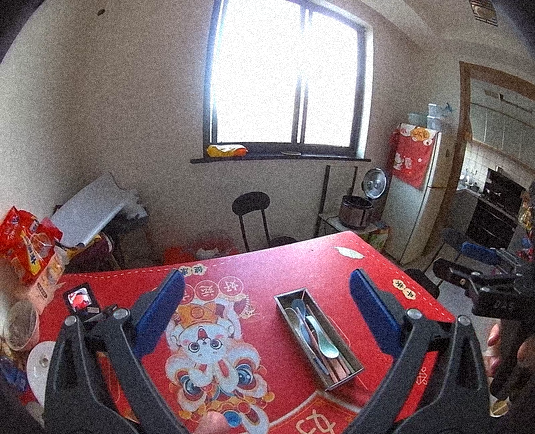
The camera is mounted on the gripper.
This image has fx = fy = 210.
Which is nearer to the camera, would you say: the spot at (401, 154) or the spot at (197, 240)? The spot at (197, 240)
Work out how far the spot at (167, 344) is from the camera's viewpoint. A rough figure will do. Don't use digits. Thirty-eight centimetres
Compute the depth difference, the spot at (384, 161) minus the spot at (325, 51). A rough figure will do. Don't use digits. Fifty-nine centimetres
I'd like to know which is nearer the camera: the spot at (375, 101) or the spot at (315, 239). The spot at (315, 239)
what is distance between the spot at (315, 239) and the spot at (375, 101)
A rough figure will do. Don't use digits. One hundred fifty-six centimetres
